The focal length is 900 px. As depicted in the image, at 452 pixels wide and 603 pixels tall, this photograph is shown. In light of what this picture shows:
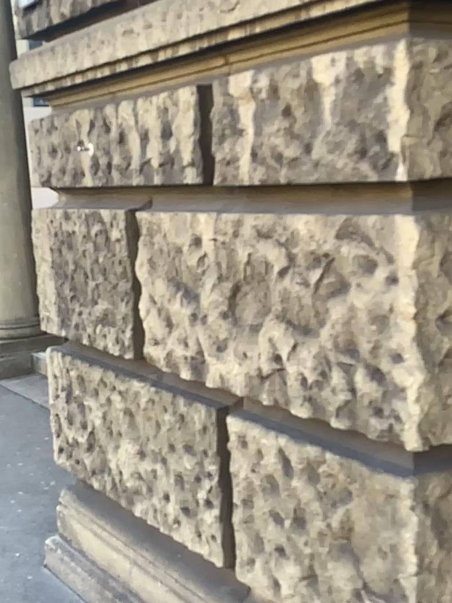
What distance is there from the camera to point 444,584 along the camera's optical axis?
5.98 ft

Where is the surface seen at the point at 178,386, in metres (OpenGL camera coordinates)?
(-0.13, -0.24, -2.49)

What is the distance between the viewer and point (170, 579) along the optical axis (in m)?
2.70

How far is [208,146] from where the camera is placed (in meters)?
2.20

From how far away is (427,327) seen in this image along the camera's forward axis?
1737mm

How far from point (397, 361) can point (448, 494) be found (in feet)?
0.94

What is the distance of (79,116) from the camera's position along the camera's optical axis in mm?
2816

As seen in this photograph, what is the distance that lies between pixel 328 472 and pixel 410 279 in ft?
1.62

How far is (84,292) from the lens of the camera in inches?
115

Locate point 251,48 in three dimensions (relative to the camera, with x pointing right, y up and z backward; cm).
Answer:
(6, 59, -213)

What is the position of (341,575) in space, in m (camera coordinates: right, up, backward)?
(0.25, -0.60, -1.98)

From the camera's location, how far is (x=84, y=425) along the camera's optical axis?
3.08 m

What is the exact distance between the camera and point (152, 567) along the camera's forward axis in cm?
279

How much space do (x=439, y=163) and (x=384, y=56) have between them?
23 centimetres

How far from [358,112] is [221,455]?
983 millimetres

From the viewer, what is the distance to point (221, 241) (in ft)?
7.28
